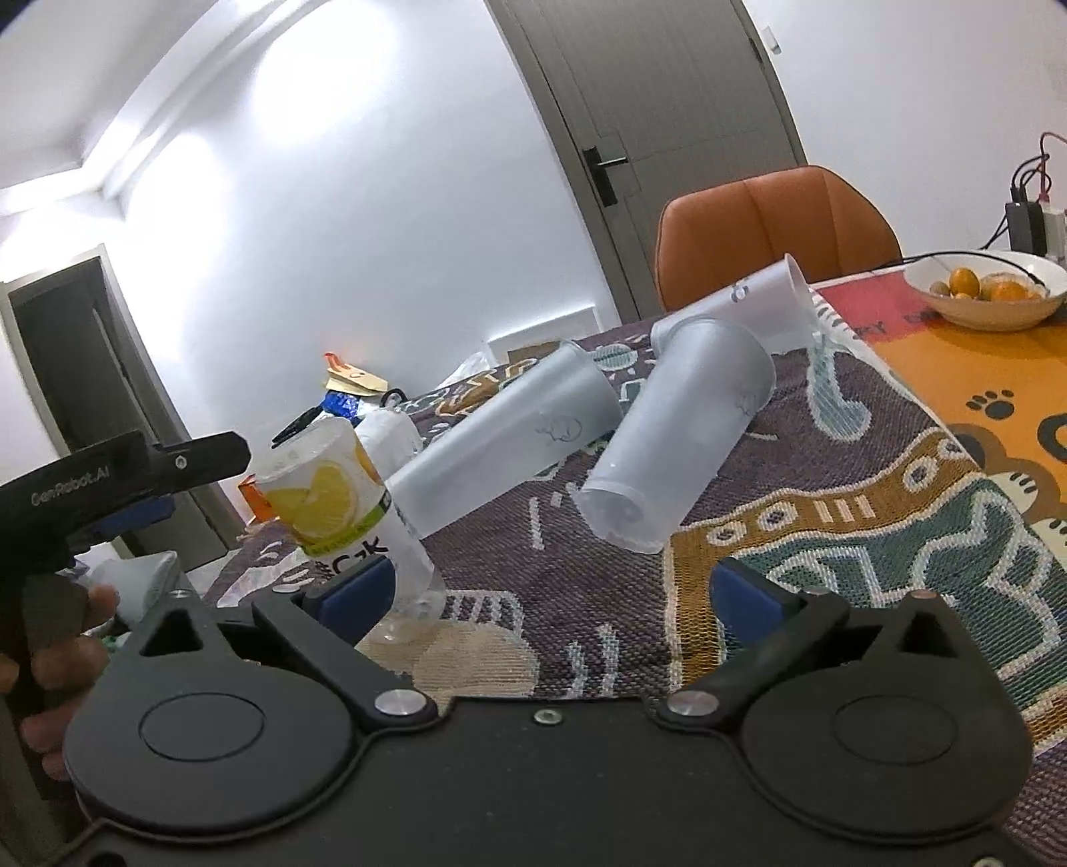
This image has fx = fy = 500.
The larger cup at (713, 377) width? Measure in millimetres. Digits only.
64
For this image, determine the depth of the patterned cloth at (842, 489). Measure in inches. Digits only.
9
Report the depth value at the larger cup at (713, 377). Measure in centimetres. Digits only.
28
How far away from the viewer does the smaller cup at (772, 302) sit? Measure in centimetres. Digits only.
37
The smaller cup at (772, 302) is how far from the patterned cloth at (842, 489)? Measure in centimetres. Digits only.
19
